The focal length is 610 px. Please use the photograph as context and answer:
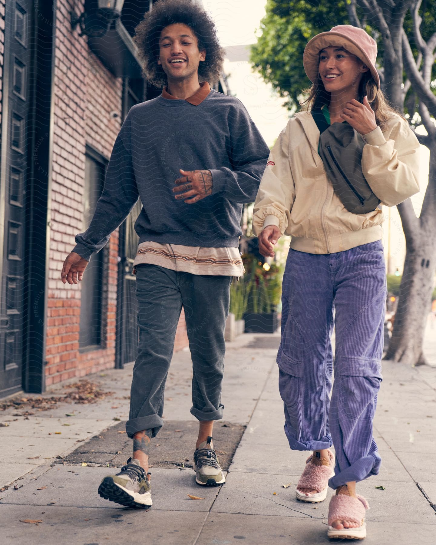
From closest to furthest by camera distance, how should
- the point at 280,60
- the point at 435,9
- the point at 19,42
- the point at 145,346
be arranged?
1. the point at 145,346
2. the point at 19,42
3. the point at 435,9
4. the point at 280,60

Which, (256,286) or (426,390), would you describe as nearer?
(426,390)

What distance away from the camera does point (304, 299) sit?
230cm

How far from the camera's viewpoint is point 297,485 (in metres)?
2.46

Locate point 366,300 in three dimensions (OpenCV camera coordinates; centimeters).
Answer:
(53, 10, 217)

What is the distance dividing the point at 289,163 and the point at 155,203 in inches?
22.5

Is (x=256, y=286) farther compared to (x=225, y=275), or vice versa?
(x=256, y=286)

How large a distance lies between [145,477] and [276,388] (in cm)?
361

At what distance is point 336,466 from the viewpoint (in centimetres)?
208

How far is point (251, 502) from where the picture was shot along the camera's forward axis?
2.32 m

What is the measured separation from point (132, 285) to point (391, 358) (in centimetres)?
428

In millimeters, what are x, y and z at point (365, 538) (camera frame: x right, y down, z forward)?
(480, 867, 1989)

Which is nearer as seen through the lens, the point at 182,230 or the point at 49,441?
the point at 182,230

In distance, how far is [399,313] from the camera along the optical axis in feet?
31.9

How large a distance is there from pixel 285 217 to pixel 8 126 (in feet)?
8.93

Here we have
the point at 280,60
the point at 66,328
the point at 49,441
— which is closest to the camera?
the point at 49,441

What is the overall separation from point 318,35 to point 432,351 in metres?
12.3

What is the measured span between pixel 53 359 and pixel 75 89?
243 centimetres

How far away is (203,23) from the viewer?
107 inches

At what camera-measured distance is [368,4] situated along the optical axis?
824 cm

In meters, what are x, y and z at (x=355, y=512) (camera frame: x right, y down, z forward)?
(0.44, 0.78, 1.98)

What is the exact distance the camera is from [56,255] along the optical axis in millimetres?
5059

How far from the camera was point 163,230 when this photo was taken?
8.16 ft
